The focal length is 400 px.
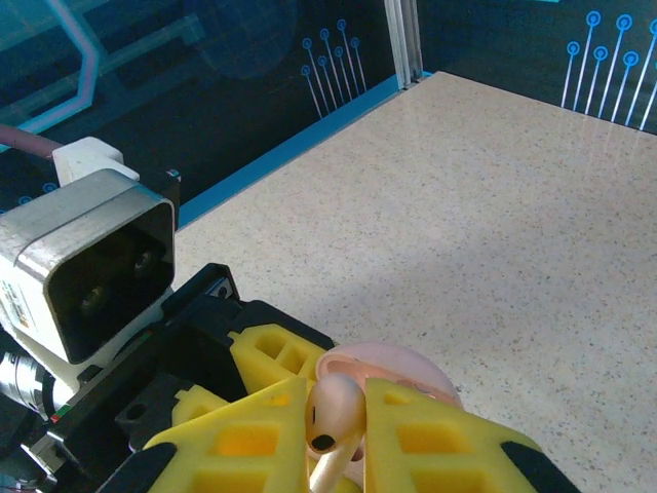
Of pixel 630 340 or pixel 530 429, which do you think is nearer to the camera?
pixel 530 429

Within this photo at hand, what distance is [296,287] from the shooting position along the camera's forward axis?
0.500 metres

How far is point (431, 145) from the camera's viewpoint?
61.6 cm

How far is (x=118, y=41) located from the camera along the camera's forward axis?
0.541 meters

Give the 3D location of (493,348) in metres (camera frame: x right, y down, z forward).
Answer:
(0.156, 0.094, 0.382)

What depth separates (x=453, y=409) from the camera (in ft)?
0.243

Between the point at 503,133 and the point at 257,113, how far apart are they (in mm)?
406

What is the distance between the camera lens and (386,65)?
0.800 meters

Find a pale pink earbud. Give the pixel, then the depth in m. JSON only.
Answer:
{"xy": [338, 410], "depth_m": 0.080}

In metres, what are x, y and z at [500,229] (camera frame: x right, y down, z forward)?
(0.201, -0.025, 0.474)

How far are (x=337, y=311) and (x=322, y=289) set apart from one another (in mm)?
40

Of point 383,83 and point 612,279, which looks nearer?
point 612,279

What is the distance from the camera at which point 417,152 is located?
61.4cm

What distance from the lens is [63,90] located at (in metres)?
0.536

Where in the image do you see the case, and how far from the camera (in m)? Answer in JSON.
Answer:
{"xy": [395, 362], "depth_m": 0.122}

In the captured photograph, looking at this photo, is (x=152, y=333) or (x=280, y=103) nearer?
(x=152, y=333)

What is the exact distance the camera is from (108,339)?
0.121 m

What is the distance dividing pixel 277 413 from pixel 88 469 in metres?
0.091

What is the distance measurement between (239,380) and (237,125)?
61.6cm
